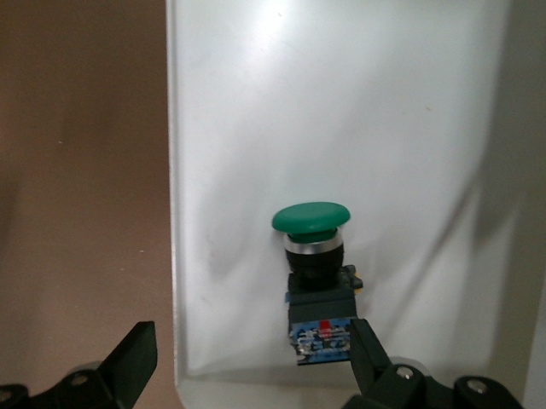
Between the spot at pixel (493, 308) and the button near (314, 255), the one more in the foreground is the button near (314, 255).
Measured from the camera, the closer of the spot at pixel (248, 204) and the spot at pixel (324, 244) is the spot at pixel (324, 244).
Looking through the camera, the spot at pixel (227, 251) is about 0.187 meters away.
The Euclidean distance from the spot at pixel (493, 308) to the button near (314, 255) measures 0.117 meters.
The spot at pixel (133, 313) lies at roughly 0.293 meters from the camera.
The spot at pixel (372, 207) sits 0.179 meters from the camera.
